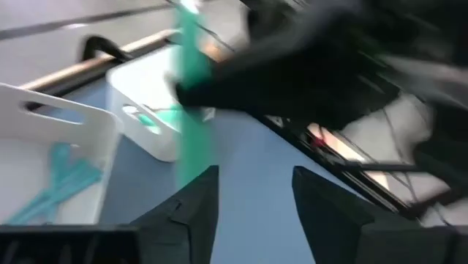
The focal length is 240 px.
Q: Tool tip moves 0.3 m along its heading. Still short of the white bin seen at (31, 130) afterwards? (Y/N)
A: N.
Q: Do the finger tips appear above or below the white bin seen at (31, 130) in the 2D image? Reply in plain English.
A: The finger tips appear below the white bin seen at (31, 130) in the 2D image.
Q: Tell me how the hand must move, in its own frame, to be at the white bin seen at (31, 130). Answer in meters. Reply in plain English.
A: Shift 0.24 m to the left, 0.03 m down and 0.15 m forward.
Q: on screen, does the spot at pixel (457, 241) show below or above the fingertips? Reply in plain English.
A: In the picture, the spot at pixel (457, 241) is below the fingertips.
